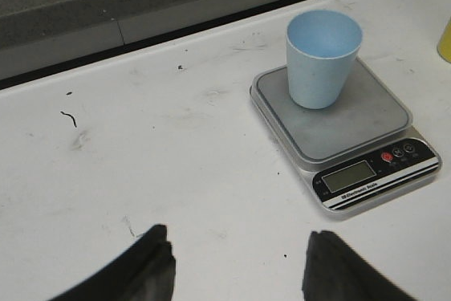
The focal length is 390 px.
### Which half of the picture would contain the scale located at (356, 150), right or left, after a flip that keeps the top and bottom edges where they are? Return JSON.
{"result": "left"}

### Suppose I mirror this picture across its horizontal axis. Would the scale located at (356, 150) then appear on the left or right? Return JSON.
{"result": "right"}

